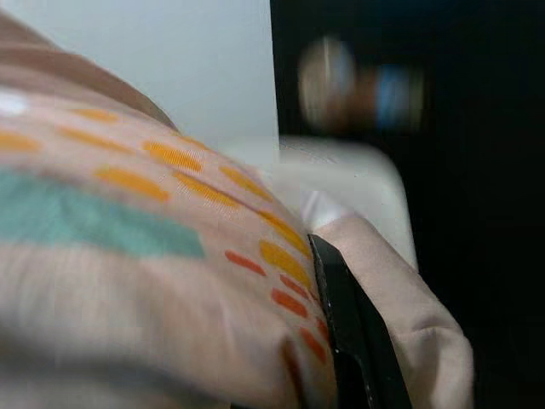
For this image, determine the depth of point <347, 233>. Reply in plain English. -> 4.6 inches from the camera.
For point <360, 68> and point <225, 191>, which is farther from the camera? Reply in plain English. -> I'd go with point <360, 68>.
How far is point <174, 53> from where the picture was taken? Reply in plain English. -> I'd estimate 20.2 inches.
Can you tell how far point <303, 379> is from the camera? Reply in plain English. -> Point <303, 379> sits about 2.4 inches away.
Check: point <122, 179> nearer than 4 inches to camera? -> Yes.
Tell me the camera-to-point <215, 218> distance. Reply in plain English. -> Looks like 3.0 inches.
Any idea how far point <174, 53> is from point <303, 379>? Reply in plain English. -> Best guess: 21.3 inches.
